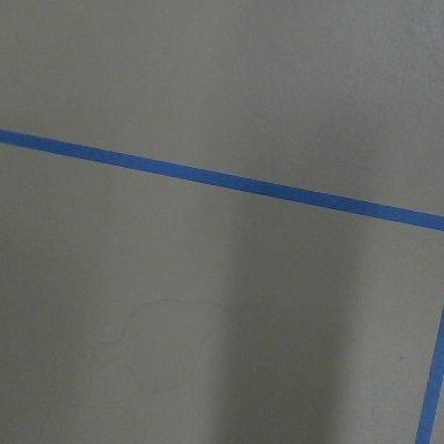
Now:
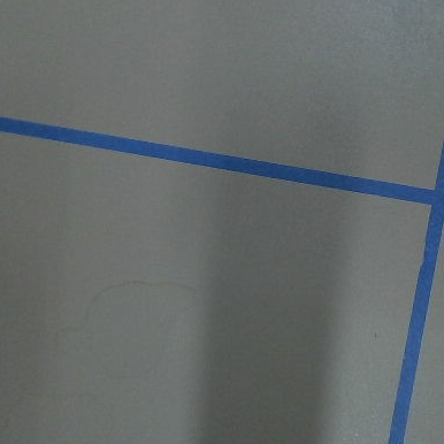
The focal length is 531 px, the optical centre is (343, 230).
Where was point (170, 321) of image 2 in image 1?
[204, 337]
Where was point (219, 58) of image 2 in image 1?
[260, 89]
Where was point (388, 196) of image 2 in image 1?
[417, 224]
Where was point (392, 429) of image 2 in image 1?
out of view
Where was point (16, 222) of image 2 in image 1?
[61, 238]
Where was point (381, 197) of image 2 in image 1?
[410, 225]
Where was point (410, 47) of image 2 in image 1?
[441, 85]
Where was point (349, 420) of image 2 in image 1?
[373, 439]
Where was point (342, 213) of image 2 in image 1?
[372, 239]
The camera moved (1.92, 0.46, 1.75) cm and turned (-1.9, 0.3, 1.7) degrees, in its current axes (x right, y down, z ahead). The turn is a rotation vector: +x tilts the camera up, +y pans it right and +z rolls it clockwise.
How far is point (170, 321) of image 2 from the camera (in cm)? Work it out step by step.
Match in image 1: (204, 337)
Lens distortion: small
Corrected for the turn = (204, 337) rotated by (1.9, -0.3, -1.7) degrees = (205, 323)
Parallax in x = 205 - 170 = 35 px
Pixels from centre = 205 - 343 = -138 px
Depth = (focal length * move right - pixels from centre * move ahead) / parallax = (531 * 1.92 - (-138) * 1.75) / 35 = (1019.52 - (-241.5)) / 35 = 1261.02 / 35 = 36.0 cm
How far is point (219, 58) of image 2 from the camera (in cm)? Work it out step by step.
Match in image 1: (260, 89)
Lens distortion: small
Corrected for the turn = (260, 89) rotated by (1.9, -0.3, -1.7) degrees = (252, 72)
Parallax in x = 252 - 219 = 33 px
Pixels from centre = 252 - 343 = -91 px
Depth = (focal length * move right - pixels from centre * move ahead) / parallax = (531 * 1.92 - (-91) * 1.75) / 33 = (1019.52 - (-159.25)) / 33 = 1178.77 / 33 = 35.7 cm
